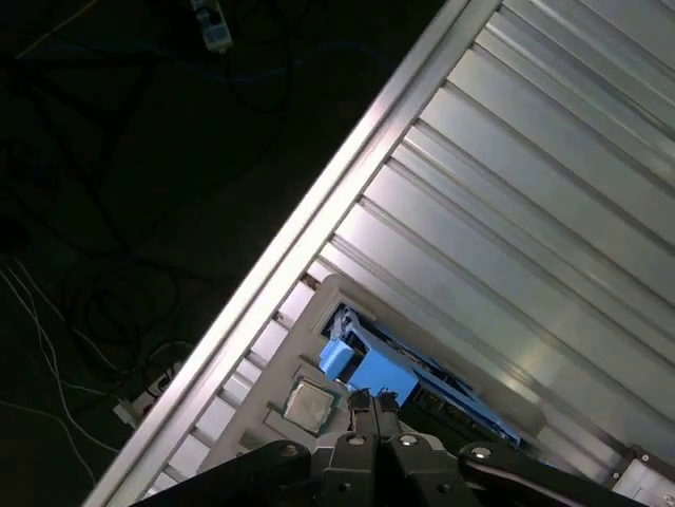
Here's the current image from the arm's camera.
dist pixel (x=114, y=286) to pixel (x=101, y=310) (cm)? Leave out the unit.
8
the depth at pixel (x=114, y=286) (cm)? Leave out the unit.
115
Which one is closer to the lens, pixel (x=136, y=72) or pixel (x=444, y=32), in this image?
pixel (x=444, y=32)
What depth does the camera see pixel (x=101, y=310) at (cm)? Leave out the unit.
116
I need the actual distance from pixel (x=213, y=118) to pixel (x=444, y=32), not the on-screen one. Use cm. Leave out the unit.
93
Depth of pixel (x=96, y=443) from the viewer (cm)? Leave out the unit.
117
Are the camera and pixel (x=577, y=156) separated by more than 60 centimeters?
no
